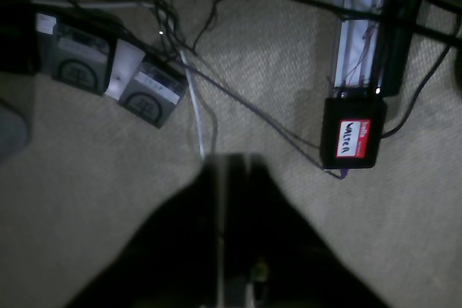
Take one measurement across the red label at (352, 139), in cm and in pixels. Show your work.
Real span ~ 6.9 cm
Edge pixels: (350, 157), (356, 119)
Span in pixels = sqrt((356 - 350)**2 + (157 - 119)**2) = 38 px
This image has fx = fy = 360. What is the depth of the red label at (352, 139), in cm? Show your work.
Depth = focal length * real span / span in pixels = 360 * 6.9 / 38 = 65.4 cm
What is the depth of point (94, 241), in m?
0.861
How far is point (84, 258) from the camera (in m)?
0.888
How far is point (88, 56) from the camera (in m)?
0.619
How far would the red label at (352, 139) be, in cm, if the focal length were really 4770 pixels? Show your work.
Depth = focal length * real span / span in pixels = 4770 * 6.9 / 38 = 866.1 cm
